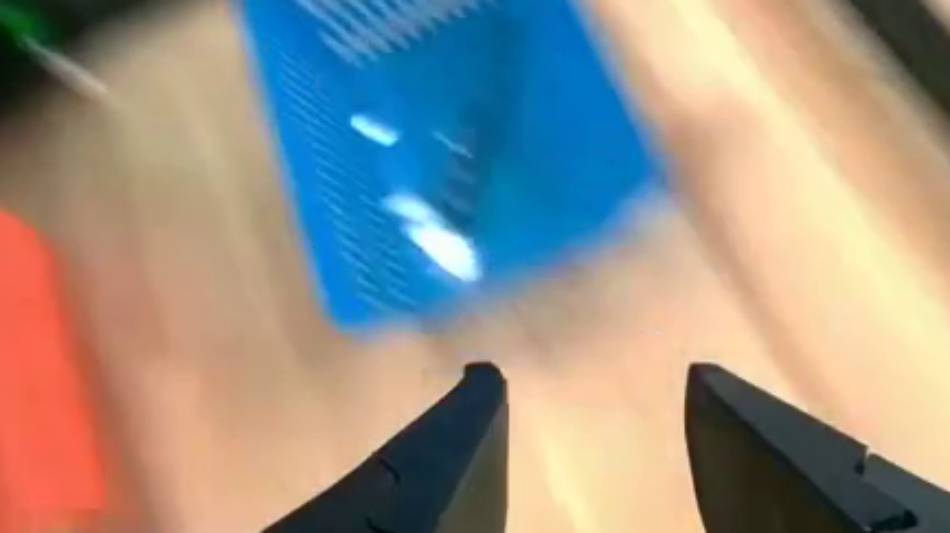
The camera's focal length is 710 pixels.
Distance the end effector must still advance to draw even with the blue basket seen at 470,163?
7.5 inches
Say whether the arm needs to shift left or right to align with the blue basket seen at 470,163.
Left
